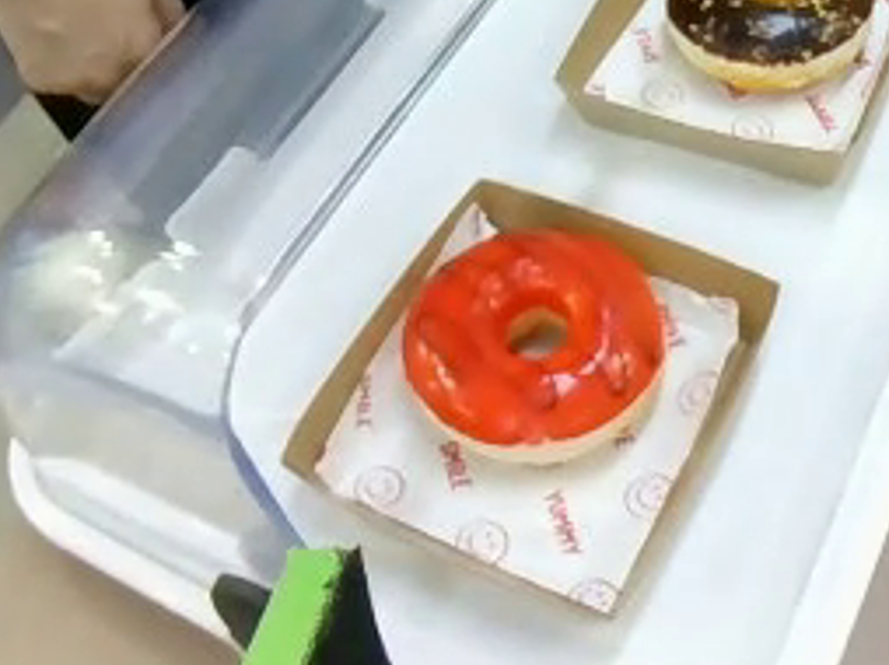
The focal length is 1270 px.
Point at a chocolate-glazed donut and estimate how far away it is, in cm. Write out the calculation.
Position in the image: (768, 8)
Edge pixels: (666, 10), (869, 10)
Span in the image = 869 − 666 = 203 px
Actual span ≈ 9.0 cm
Depth = focal length × actual span ÷ span in the image = 1270 × 9.0 ÷ 203 = 56.3 cm
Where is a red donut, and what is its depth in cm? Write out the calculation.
Position in the image: (533, 348)
Edge pixels: (404, 348), (663, 348)
Span in the image = 663 − 404 = 259 px
Actual span ≈ 9.2 cm
Depth = focal length × actual span ÷ span in the image = 1270 × 9.2 ÷ 259 = 45.1 cm
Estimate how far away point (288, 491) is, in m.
0.431
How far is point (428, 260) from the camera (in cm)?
47.7
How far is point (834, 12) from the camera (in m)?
0.546
